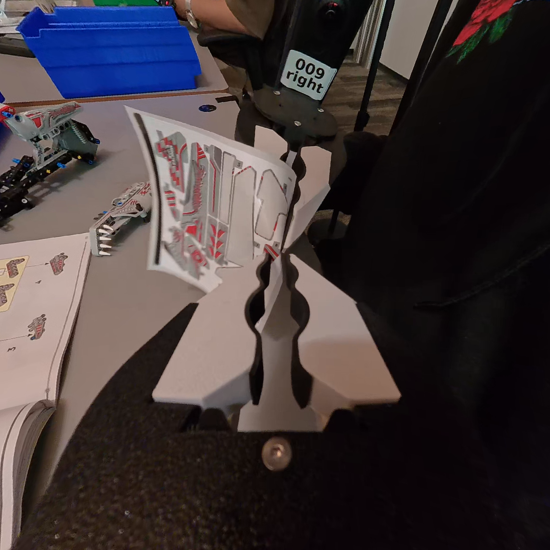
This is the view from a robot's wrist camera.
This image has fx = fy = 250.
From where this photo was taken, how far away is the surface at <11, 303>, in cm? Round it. 24 centimetres
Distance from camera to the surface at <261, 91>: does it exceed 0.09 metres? yes
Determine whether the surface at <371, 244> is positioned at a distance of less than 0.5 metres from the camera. yes
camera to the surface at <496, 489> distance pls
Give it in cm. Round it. 13 centimetres
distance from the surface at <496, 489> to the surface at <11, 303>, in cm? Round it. 40 centimetres
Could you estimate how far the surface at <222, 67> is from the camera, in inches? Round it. 38 inches
